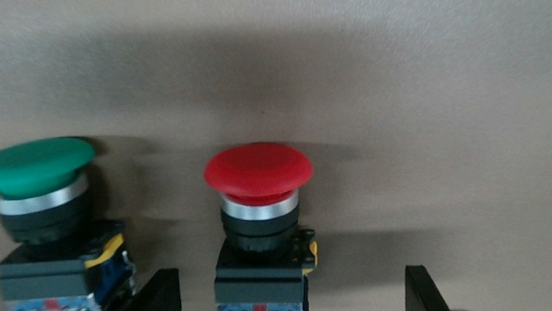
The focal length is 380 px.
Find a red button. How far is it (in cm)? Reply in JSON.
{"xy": [259, 172], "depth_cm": 13.5}
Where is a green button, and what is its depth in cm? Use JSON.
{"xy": [35, 167], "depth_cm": 13.4}
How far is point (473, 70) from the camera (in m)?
0.152
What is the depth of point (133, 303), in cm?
12.2
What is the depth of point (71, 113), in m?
0.154
